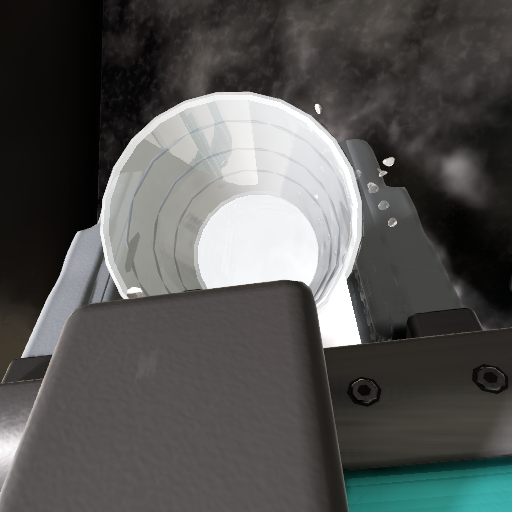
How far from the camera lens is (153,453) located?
42mm

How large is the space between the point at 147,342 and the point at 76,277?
0.07m

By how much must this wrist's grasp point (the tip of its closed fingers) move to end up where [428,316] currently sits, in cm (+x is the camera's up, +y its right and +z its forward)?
(-3.3, 3.6, -7.0)

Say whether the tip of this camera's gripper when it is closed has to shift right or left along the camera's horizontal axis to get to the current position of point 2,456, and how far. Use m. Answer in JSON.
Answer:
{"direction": "left", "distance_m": 0.034}

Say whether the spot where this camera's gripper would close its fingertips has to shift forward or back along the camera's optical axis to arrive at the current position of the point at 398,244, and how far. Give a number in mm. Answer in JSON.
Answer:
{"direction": "back", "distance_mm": 53}

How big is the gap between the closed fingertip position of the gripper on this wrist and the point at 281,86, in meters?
0.18

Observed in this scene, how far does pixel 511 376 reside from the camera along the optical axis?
2.60 inches

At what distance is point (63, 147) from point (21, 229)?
7.6 centimetres

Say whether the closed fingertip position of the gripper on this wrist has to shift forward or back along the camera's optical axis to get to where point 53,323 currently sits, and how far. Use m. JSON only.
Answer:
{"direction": "back", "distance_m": 0.055}

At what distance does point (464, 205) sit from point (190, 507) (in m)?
0.26

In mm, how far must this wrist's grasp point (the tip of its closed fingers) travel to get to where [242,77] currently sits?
194

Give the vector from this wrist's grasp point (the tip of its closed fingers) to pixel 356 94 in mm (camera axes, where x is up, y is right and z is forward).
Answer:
(78, 65, 130)

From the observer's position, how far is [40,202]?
1.201ft

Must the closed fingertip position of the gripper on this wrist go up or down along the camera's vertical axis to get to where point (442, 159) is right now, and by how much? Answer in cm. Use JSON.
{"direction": "up", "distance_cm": 3.4}

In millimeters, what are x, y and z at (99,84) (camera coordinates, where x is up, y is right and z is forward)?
(149, -136, 405)

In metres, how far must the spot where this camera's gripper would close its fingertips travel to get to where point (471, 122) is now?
0.17

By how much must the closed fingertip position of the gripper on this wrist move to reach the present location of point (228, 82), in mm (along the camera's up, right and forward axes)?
(100, -16, 170)

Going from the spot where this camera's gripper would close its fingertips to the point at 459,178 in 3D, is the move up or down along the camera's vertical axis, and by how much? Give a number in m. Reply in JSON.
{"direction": "up", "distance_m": 0.022}

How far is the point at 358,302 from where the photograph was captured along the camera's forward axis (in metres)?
0.12

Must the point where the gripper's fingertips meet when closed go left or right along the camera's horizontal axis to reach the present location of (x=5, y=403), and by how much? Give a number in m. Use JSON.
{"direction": "left", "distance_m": 0.037}
